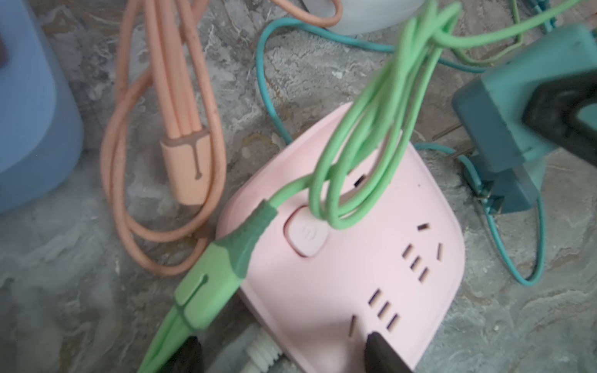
The spot at <217, 372> and the spot at <203, 256>: which one is nearer to the camera?
The spot at <203, 256>.

Judging from the image, how far is the spot at <335, 92> from the spot at <217, 372>?
Approximately 5.7 inches.

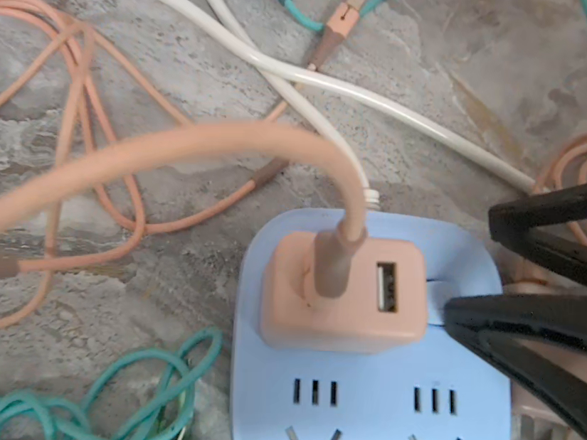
The spot at <316, 22> and the spot at <161, 367>: which one is nearer to the camera?
The spot at <161, 367>.

Judging from the image, how far is the spot at <223, 175> from the spot at <161, 367>?
Approximately 3.1 inches.

